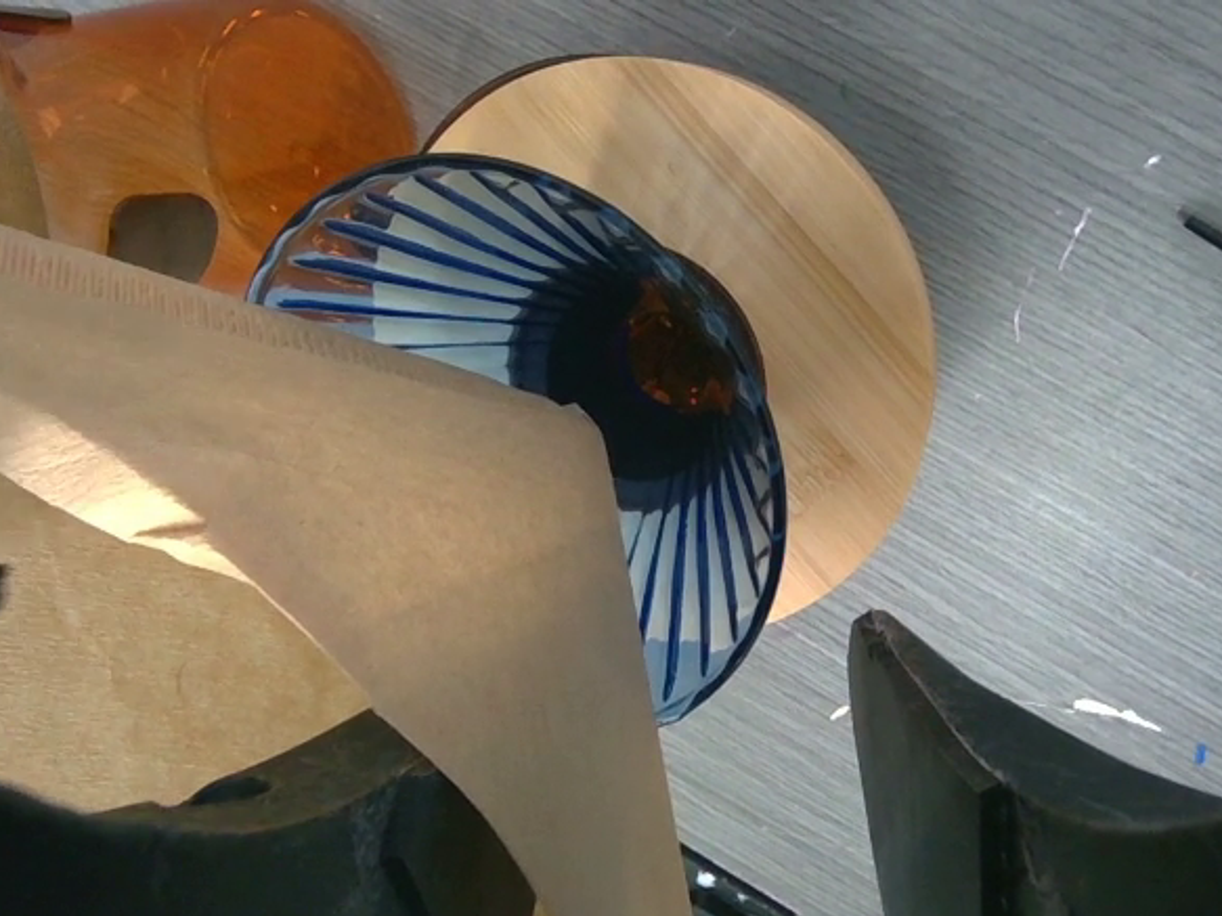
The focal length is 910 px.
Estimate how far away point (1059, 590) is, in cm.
27.7
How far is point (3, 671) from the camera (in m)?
0.111
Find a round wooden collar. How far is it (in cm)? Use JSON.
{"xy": [665, 135], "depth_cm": 16.3}
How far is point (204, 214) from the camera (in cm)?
22.1
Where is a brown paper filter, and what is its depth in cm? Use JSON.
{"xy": [332, 470], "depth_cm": 10.3}
